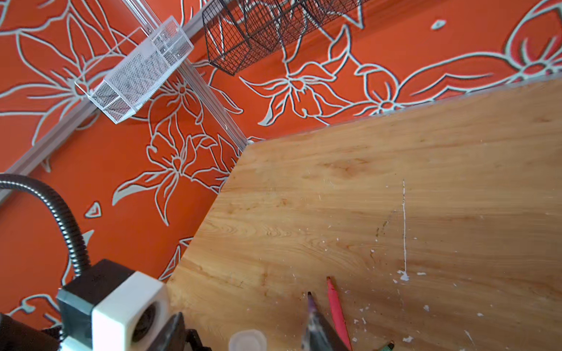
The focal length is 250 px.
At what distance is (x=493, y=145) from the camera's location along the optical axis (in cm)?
44.2

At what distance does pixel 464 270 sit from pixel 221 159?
725 mm

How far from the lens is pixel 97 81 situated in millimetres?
576

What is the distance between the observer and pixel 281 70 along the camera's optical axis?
2.232ft

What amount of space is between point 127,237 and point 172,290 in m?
0.183

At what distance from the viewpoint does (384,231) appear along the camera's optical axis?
0.433m

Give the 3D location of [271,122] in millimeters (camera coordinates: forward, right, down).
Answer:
(830, -38, -166)

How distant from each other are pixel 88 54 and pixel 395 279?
0.802m

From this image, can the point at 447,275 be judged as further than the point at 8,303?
No

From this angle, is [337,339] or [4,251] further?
[4,251]

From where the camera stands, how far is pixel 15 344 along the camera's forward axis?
129mm

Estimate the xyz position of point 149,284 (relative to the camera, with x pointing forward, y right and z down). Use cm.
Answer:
(11.9, -7.0, 5.5)

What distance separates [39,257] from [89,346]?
56.7 cm

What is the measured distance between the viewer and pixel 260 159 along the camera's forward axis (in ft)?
2.631

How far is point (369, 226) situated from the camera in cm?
45.4

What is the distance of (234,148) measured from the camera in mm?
936

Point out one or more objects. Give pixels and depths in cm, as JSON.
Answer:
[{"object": "pink pen", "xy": [335, 314], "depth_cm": 37.1}]

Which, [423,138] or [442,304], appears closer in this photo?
[442,304]
